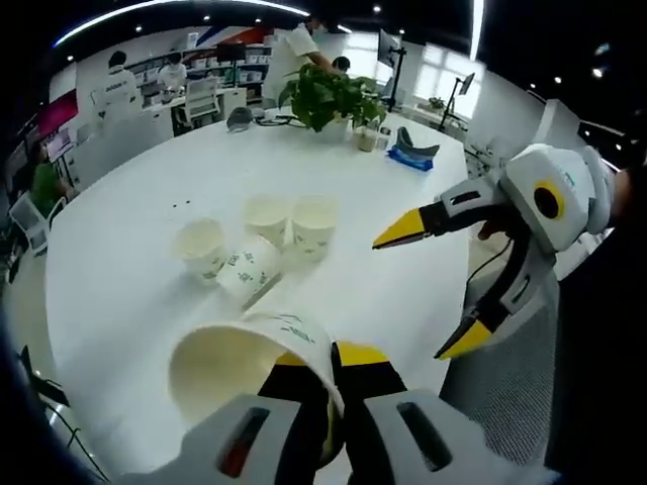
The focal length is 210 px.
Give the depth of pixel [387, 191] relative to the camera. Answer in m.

0.556 m

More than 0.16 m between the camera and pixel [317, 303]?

yes

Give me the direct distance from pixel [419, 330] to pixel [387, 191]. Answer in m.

0.385 m

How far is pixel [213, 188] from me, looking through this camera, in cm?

46.3 cm

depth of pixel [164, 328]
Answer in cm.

22.4 cm

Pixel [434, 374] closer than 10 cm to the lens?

no

